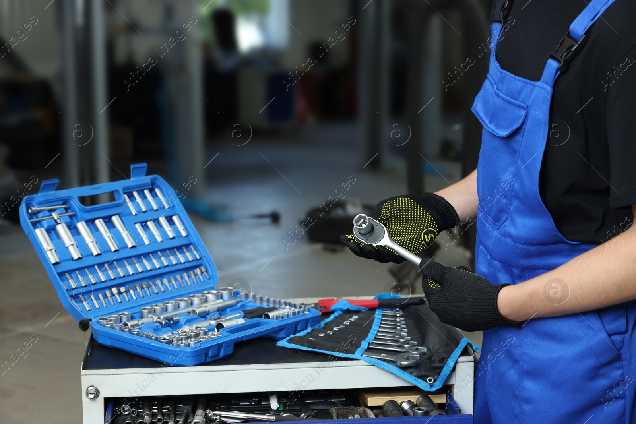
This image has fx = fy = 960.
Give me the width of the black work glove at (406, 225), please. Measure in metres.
Probably around 0.109m.
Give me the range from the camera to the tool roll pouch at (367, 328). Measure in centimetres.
That's 173.3cm.
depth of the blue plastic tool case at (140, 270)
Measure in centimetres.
183.7cm or so.
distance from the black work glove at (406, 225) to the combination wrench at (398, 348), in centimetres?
The distance is about 21.6cm.
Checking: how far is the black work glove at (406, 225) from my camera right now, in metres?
I'd say 1.692m.
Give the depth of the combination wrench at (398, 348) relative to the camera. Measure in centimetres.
Roughly 163.2cm.
